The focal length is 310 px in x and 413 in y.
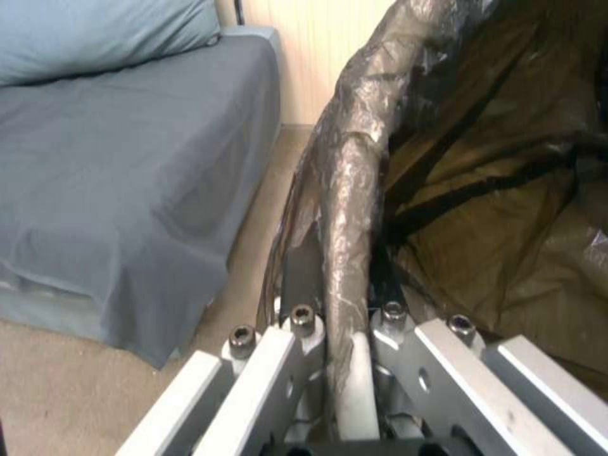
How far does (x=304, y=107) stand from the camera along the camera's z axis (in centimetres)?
113.7

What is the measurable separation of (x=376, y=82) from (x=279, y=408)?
3.50 inches

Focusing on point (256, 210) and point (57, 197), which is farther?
point (256, 210)

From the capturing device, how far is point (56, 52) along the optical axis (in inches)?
31.57

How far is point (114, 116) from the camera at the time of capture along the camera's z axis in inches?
25.98

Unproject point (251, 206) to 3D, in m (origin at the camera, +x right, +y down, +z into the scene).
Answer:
(-0.150, -0.053, 0.923)

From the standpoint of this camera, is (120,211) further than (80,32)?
No

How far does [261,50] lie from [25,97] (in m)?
0.594

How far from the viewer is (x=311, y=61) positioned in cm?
104.8

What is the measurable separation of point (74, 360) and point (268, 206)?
53.4 cm

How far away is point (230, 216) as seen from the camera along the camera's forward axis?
656 mm

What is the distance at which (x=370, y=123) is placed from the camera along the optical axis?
0.369 ft

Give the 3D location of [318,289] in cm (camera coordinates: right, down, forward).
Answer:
(0.6, 1.6, 11.4)

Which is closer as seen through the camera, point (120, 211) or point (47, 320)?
point (120, 211)

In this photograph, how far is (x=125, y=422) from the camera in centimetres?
58.3

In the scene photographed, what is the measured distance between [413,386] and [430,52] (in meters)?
0.091

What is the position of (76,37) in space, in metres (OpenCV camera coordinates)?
(-0.575, -0.370, 0.796)

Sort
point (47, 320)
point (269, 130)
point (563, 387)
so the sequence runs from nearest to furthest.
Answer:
point (563, 387) < point (47, 320) < point (269, 130)

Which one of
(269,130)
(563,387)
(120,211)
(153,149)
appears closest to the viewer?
(563,387)

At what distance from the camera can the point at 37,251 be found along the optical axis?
1.481 ft

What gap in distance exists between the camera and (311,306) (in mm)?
103

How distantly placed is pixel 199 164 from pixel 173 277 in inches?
6.53

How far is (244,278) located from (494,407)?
0.720 metres
